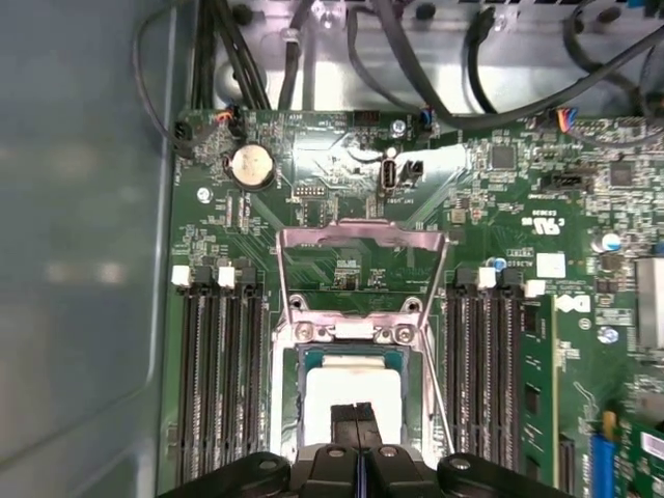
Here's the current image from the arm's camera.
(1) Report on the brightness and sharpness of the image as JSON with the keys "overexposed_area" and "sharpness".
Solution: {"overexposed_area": "the pale square in the middle of the socket", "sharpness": "slightly soft"}
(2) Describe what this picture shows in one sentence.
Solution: A black gripper reaches over a green circuit board with an open processor socket, memory slots on both sides and cables along the top, all inside a grey metal case.
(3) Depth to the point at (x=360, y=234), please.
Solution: 199 mm
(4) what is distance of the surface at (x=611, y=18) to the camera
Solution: 220 mm
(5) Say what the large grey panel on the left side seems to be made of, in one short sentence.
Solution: It seems to be made of metal.
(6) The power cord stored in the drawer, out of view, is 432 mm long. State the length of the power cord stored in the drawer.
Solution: 432 mm
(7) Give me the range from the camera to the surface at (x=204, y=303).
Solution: 193 mm
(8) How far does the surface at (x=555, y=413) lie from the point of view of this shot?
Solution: 159 mm
